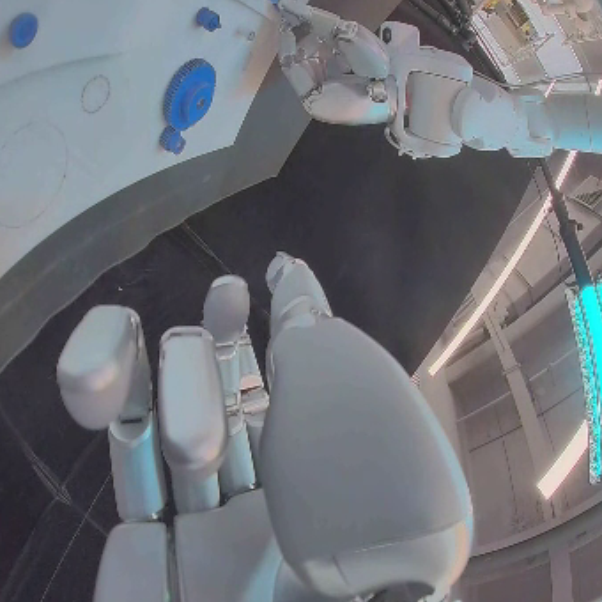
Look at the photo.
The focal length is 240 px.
Prompt: So how far is the surface at (x=294, y=128) from the surface at (x=266, y=160) (centimetres)? Just the number.
Response: 10.8

Prompt: For my depth test, please say which of the surface at (x=346, y=243) and the surface at (x=192, y=91) is the farther object.
Response: surface at (x=346, y=243)

Prompt: Estimate the distance between the camera and the surface at (x=473, y=441). (in centimetres) Just the number.
Response: 197.7

